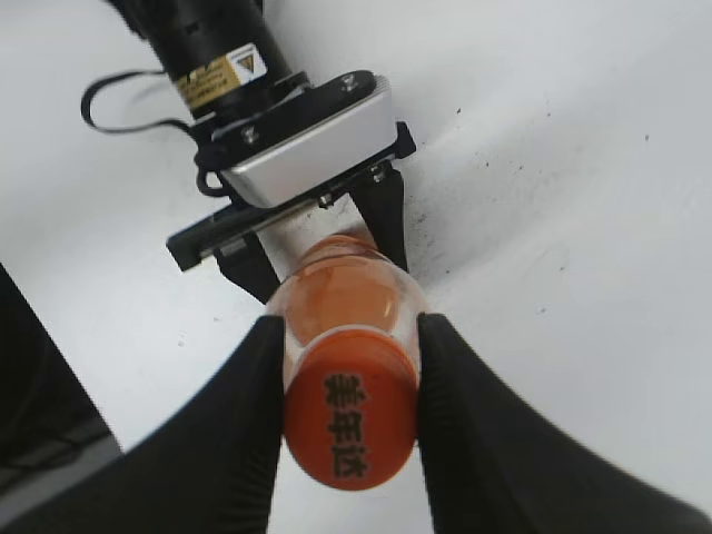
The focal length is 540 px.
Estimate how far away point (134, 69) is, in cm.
34.4
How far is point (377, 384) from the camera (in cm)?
10.3
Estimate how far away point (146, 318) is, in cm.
35.3
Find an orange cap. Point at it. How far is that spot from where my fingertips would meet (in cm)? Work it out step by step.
Where the fingertips would meet: at (353, 361), depth: about 12.1 cm
Orange cap: at (352, 394), depth: about 10.3 cm
Ahead = object depth - fingertip depth = 10.3 - 12.1 = -1.8 cm
Right of the fingertips: about 0.0 cm
Down from the fingertips: about 0.2 cm
Distance = sqrt(ahead^2 + right^2 + down^2) = sqrt((-1.8)^2 + 0.0^2 + 0.2^2) = 1.8 cm
